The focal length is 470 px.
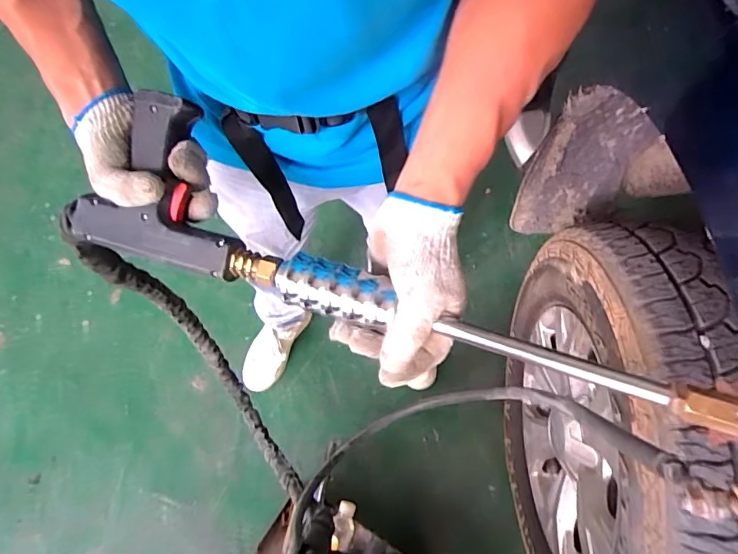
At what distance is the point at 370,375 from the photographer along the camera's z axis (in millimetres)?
1241

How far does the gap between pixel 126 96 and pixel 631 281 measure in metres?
0.611

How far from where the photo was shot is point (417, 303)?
34.6 centimetres

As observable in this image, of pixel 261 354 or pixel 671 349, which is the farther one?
pixel 261 354

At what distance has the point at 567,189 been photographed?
97.7 cm

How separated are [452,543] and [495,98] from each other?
1023 millimetres

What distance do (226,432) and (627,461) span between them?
92.0 centimetres

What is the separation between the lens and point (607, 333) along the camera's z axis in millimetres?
627

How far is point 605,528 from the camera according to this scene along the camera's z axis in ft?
2.202

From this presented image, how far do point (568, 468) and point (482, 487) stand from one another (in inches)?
14.12

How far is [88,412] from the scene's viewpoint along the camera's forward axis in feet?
3.993

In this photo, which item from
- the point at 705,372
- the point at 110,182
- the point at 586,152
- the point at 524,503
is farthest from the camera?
the point at 524,503

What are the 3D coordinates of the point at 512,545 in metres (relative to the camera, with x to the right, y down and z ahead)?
(0.314, 0.591, 1.068)

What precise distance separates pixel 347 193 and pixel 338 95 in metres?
0.282

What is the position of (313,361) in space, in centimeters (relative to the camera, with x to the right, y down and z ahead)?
(-15.2, 22.5, 126.0)

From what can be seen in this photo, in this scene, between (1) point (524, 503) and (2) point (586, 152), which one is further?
(1) point (524, 503)

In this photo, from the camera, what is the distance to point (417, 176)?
0.373m

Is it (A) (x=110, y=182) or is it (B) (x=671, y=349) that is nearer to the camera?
(A) (x=110, y=182)

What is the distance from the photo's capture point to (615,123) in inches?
30.18

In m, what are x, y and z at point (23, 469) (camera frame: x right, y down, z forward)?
(-0.840, 0.467, 1.111)

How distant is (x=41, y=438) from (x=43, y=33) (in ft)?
3.684

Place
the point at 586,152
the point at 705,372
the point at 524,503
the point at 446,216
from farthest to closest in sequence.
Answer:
1. the point at 524,503
2. the point at 586,152
3. the point at 705,372
4. the point at 446,216

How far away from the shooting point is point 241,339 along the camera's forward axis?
4.264 feet
